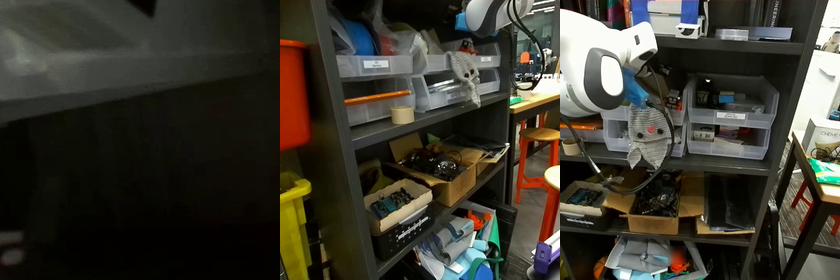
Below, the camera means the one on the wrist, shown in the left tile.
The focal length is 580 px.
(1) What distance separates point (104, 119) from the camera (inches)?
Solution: Looks like 20.3 inches.
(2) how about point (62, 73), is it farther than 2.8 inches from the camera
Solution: Yes
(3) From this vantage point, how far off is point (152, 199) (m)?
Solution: 0.498 metres or so.
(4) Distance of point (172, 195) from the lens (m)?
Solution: 0.486 metres or so.
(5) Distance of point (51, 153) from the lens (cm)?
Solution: Its depth is about 55.6 centimetres.
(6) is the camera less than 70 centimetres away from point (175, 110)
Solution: Yes
